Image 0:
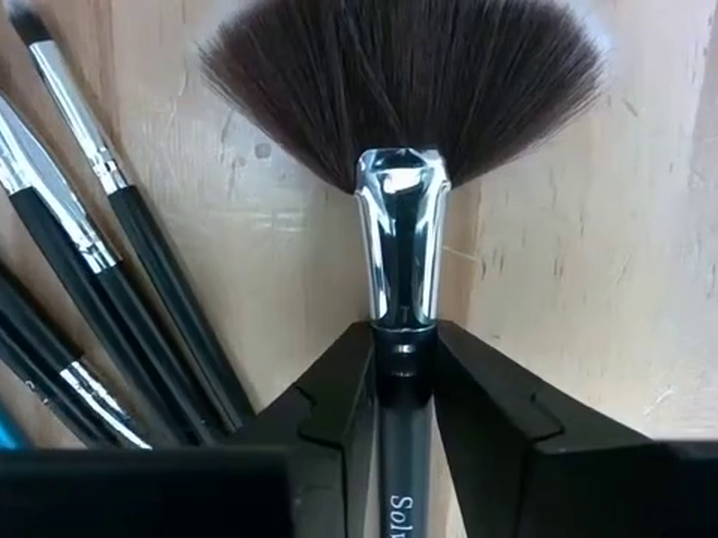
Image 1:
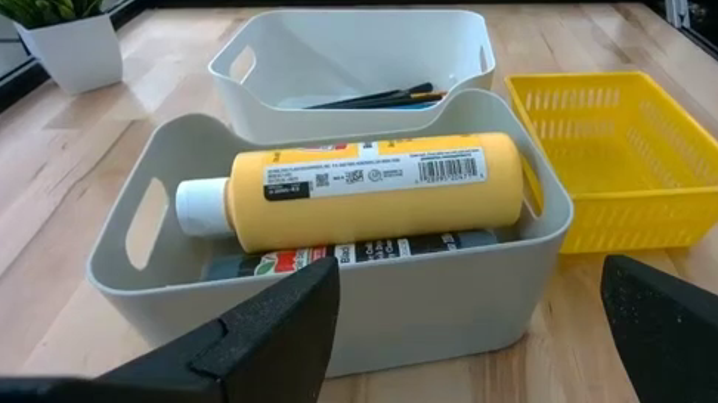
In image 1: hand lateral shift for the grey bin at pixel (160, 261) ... Left 0.138 m
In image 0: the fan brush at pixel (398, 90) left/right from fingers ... Left 0.004 m
